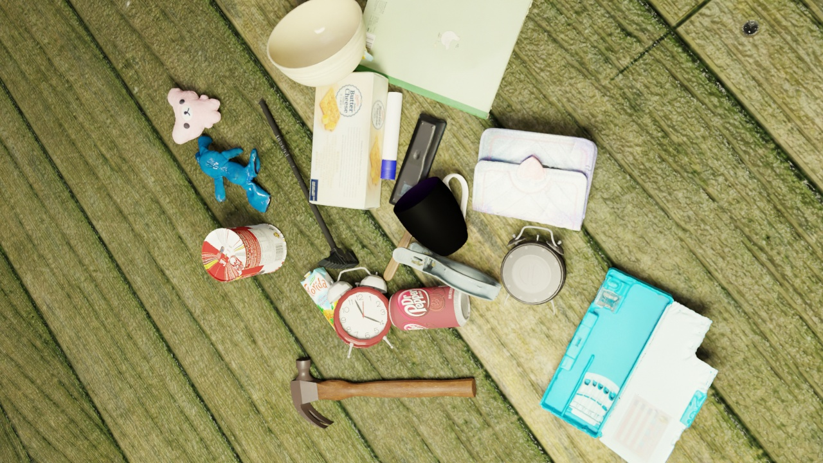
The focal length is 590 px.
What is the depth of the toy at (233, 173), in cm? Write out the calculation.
Edges: (199, 137), (265, 212)
True size ≈ 17.2 cm
Size in the image = sqrt((265 - 199)^2 + (212 - 137)^2) = 100 px
Distance from the camera = focal length * true size / size in the image = 590 * 17.2 / 100 = 101.5 cm
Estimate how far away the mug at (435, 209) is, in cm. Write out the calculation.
Edges: (447, 175), (447, 255)
True size ≈ 11.9 cm
Size in the image = 255 - 175 = 80 px
Distance from the camera = focal length * true size / size in the image = 590 * 11.9 / 80 = 87.8 cm
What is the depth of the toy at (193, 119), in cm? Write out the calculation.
Edges: (178, 88), (178, 144)
True size ≈ 9.9 cm
Size in the image = 144 - 88 = 56 px
Distance from the camera = focal length * true size / size in the image = 590 * 9.9 / 56 = 104.3 cm
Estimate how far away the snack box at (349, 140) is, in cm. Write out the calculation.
Edges: (353, 72), (344, 207)
True size ≈ 21.4 cm
Size in the image = sqrt((353 - 344)^2 + (207 - 72)^2) = 135 px
Distance from the camera = focal length * true size / size in the image = 590 * 21.4 / 135 = 93.5 cm
